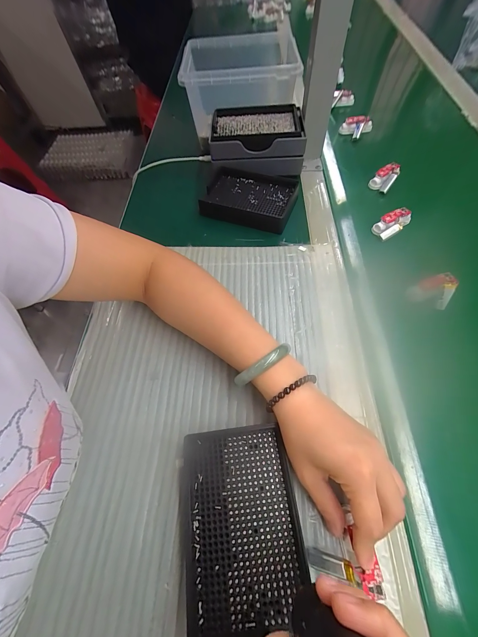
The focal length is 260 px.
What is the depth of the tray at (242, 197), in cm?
42.2
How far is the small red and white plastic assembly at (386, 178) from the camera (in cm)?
43.4
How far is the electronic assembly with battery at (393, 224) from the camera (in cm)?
38.6
